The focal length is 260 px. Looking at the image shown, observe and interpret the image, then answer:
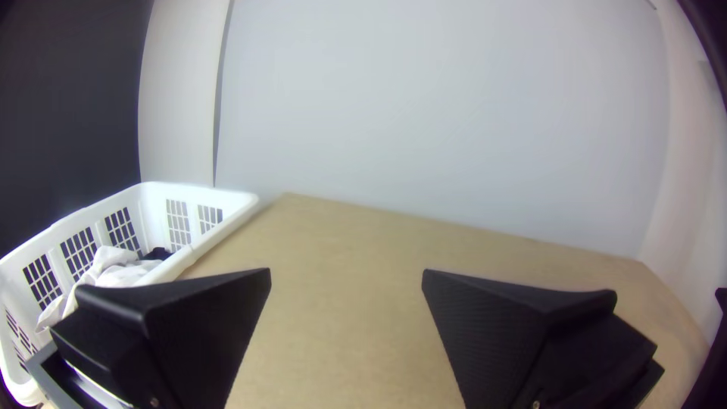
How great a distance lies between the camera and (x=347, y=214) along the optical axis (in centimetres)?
48.5

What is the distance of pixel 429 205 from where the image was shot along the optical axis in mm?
750

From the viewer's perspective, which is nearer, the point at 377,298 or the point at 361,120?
the point at 377,298

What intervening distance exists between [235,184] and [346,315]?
0.784 m

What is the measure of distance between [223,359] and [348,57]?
766mm

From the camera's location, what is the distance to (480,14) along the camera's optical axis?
0.509m

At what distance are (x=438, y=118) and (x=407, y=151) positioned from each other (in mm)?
132

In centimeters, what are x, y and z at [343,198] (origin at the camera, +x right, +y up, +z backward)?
(-0.5, 3.3, -81.1)

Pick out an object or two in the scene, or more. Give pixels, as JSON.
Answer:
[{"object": "white cloth", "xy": [113, 269]}]

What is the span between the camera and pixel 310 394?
0.160 m

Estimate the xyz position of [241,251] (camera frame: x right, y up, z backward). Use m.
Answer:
(-0.138, -0.056, -0.329)

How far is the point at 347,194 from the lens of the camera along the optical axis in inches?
31.59

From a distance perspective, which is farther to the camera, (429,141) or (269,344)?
(429,141)

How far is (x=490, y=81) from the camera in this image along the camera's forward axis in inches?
22.80

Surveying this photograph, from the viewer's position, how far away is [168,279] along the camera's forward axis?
24.7cm

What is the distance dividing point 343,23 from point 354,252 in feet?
2.148

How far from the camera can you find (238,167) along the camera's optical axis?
86.8 cm
